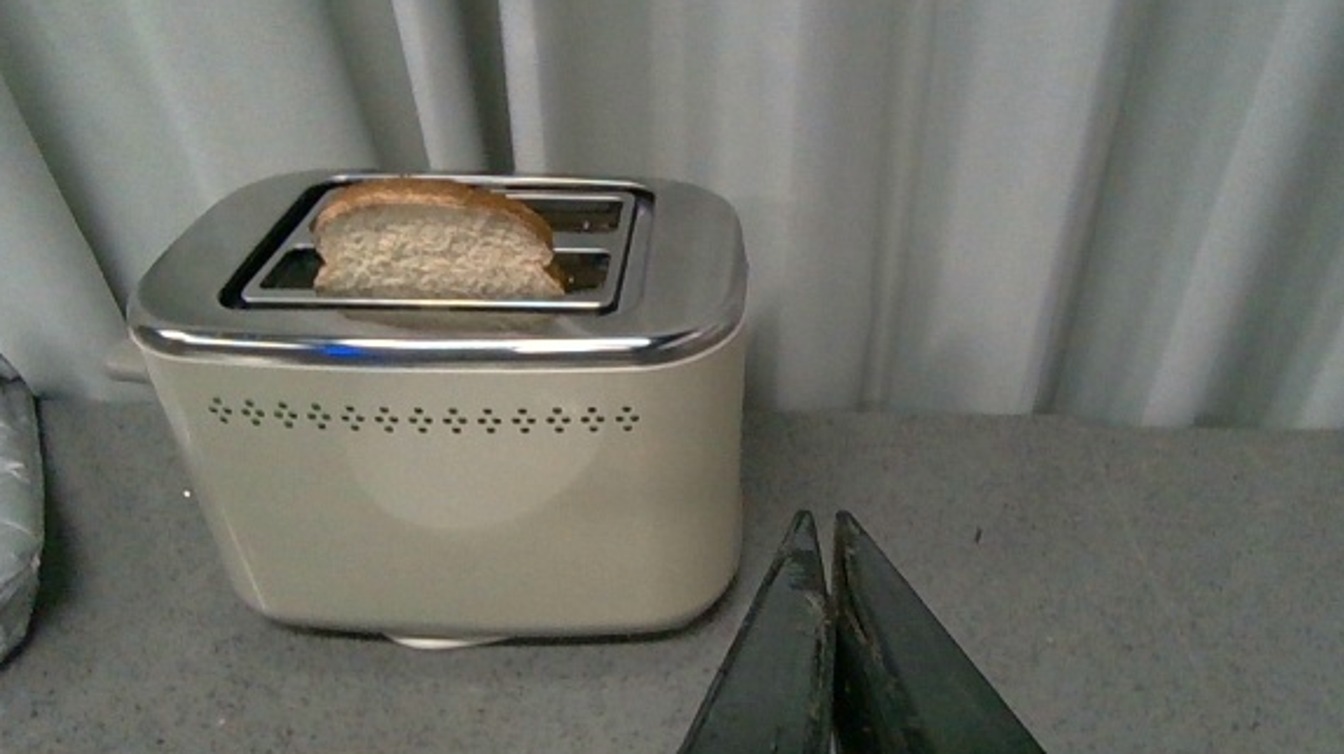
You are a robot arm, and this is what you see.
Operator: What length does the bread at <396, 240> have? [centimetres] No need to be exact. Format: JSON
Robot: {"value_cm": 9}
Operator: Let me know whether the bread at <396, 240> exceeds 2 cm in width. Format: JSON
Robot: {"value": true}
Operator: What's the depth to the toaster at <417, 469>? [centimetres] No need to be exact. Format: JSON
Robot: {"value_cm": 38}
